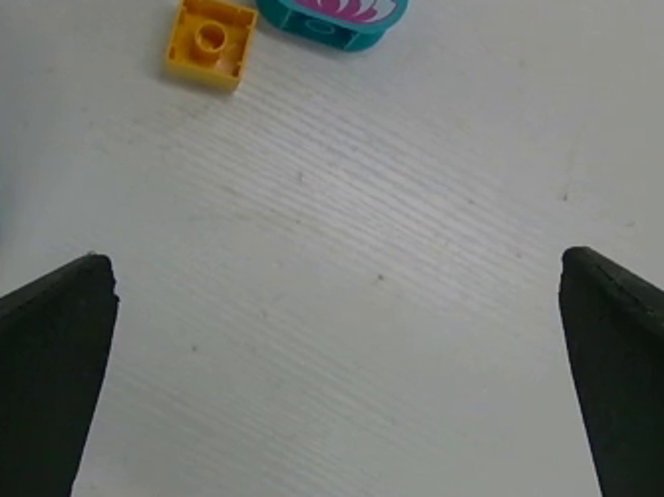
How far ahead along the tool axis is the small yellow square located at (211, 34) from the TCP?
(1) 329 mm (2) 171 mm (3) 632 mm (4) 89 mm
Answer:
2
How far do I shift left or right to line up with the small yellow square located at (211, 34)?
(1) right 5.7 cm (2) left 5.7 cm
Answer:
2
